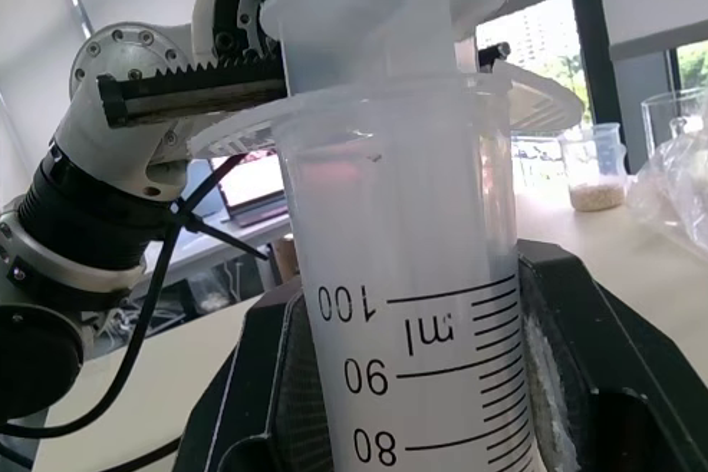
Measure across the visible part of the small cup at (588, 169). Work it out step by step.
Actual size ≈ 6.3 cm
Endpoints: (567, 173), (622, 163)
Size in the image = sqrt((622 - 567)^2 + (173 - 163)^2) = 56 px
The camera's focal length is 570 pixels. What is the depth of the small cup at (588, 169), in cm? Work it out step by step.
Distance from the camera = focal length * actual size / size in the image = 570 * 6.3 / 56 = 64.1 cm
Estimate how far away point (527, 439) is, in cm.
8.4
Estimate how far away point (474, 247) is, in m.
0.07
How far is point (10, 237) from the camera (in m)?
0.24
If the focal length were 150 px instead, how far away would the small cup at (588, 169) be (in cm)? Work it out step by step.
Distance from the camera = focal length * actual size / size in the image = 150 * 6.3 / 56 = 16.9 cm
